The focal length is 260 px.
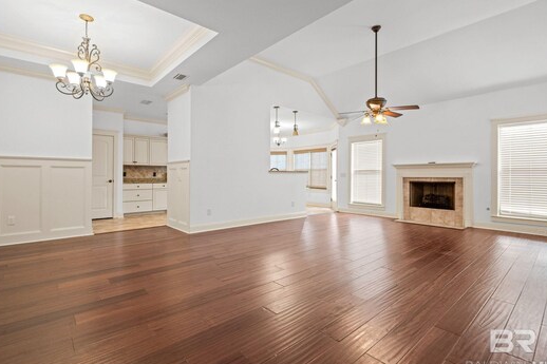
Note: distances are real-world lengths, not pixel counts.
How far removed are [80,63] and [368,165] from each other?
6.80 m

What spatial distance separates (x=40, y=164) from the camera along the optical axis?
155 inches

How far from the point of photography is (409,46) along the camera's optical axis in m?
4.67

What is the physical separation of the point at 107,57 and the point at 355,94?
5.36m

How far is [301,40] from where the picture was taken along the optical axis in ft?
13.9

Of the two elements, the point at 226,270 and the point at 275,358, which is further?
the point at 226,270

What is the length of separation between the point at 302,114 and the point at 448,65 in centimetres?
395

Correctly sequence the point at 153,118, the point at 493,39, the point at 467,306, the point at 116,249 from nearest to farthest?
the point at 467,306
the point at 116,249
the point at 493,39
the point at 153,118

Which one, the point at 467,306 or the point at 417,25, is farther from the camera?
the point at 417,25

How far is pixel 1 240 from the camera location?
11.9 ft

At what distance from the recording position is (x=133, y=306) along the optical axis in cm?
204

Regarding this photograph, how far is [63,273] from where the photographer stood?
2.66 m

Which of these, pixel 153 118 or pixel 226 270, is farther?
pixel 153 118

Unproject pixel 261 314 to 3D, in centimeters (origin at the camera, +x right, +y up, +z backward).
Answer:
(-10, -100, -197)

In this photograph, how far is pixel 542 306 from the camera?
2279 millimetres

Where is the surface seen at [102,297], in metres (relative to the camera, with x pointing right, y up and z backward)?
(-1.50, -1.00, -2.19)

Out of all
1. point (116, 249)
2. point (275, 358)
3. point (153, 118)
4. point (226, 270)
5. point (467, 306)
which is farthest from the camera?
point (153, 118)

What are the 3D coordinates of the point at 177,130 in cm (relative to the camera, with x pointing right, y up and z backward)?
(-198, 107, -513)

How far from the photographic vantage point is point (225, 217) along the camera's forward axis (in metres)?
5.19

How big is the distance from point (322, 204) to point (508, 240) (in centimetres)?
548

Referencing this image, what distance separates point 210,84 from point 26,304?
4.19 meters

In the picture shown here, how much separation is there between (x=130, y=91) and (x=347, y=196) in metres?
6.28

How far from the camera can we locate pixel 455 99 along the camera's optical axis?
5.96 meters
